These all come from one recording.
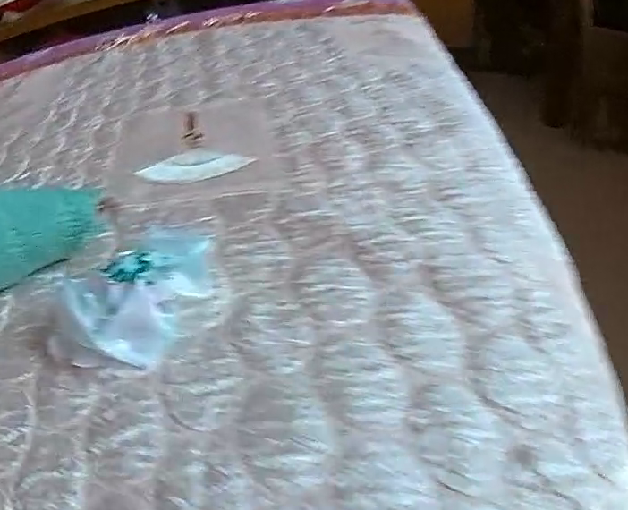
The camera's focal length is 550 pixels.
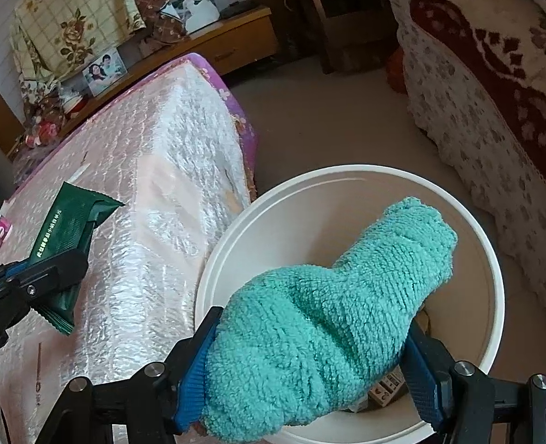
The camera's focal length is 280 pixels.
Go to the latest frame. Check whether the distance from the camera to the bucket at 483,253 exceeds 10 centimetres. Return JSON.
{"value": true}
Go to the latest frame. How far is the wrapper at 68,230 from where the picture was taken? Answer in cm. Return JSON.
{"value_cm": 13.1}
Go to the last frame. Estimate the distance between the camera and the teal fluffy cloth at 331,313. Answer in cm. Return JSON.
{"value_cm": 8.7}
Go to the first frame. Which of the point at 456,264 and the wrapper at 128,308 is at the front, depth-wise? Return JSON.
{"value": "wrapper at 128,308"}
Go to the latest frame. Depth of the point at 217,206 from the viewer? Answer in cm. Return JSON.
{"value_cm": 38.9}
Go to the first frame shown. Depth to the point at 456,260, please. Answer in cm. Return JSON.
{"value_cm": 23.2}
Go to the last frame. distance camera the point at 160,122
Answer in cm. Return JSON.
{"value_cm": 35.1}
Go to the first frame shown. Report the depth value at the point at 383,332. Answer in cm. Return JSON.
{"value_cm": 20.4}
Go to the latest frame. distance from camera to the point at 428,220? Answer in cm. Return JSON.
{"value_cm": 10.9}
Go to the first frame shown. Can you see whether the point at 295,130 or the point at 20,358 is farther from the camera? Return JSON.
{"value": "point at 295,130"}
